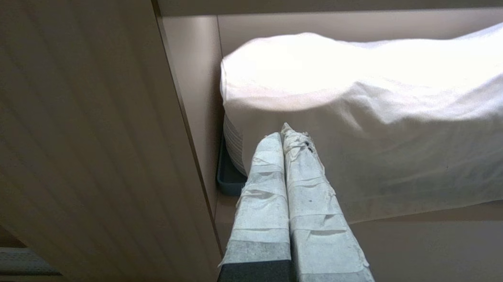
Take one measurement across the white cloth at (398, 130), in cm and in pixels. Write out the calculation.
Actual size ≈ 33.1 cm
Edges: (390, 41), (406, 214)
Apparent size = √((406 − 390)² + (214 − 41)²) = 174 px
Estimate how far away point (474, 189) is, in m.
0.568
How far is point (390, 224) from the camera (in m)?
0.567
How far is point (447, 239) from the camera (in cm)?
60.8
